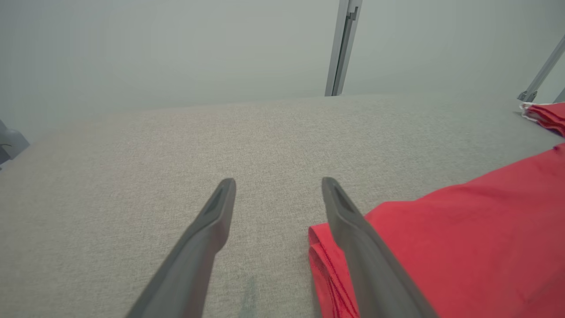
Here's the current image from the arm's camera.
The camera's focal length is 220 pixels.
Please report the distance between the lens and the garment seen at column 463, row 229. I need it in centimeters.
18.5 cm
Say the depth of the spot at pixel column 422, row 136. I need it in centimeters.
30.6 cm
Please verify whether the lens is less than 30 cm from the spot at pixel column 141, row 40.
No
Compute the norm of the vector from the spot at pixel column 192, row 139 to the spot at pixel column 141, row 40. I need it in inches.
16.0 in
